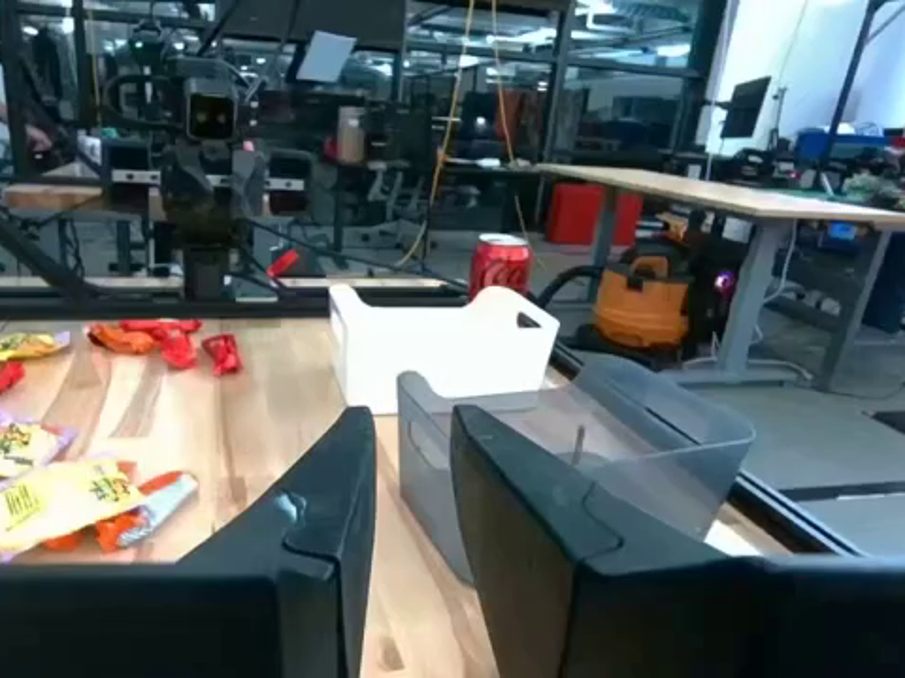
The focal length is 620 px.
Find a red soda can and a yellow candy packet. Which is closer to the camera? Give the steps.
Red soda can: at (504, 251), depth ≈ 66.5 cm
Yellow candy packet: at (25, 345), depth ≈ 58.9 cm
Comparison: 58.9 < 66.5
Answer: yellow candy packet
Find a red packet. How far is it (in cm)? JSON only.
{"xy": [223, 345], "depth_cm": 61.3}
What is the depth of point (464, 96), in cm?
410.7
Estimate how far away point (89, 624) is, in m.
0.035
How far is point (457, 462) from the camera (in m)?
0.102
